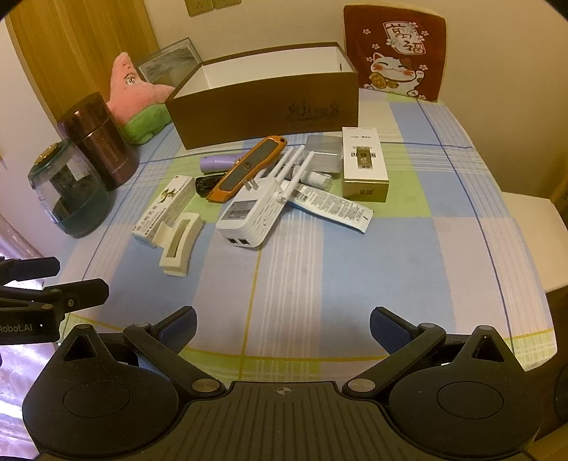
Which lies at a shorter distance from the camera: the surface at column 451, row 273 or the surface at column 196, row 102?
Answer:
Between the surface at column 451, row 273 and the surface at column 196, row 102, the lens is nearest to the surface at column 451, row 273.
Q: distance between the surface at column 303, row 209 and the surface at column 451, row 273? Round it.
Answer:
From the surface at column 303, row 209 to the surface at column 451, row 273 it is 21 centimeters.
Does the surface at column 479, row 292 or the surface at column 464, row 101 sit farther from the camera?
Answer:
Between the surface at column 464, row 101 and the surface at column 479, row 292, the one that lies farther from the camera is the surface at column 464, row 101.
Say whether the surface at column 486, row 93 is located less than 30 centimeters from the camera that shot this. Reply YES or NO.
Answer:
NO.
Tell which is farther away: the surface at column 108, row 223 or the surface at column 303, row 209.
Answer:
When the surface at column 108, row 223 and the surface at column 303, row 209 are compared by camera distance, the farther is the surface at column 108, row 223.
